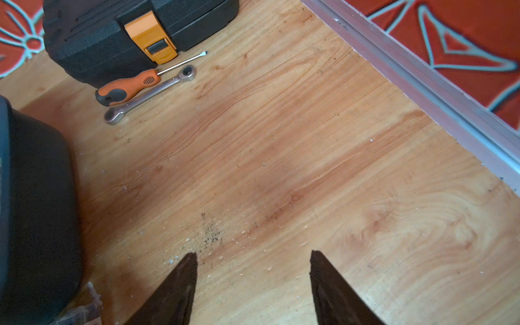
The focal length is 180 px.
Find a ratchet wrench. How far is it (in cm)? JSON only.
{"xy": [149, 94], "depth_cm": 24.6}
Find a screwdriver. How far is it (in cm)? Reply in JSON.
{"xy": [132, 84], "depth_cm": 24.1}
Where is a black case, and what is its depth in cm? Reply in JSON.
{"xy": [98, 36], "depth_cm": 20.6}
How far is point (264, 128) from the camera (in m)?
0.206
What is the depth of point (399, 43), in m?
0.258
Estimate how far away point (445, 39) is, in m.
0.213
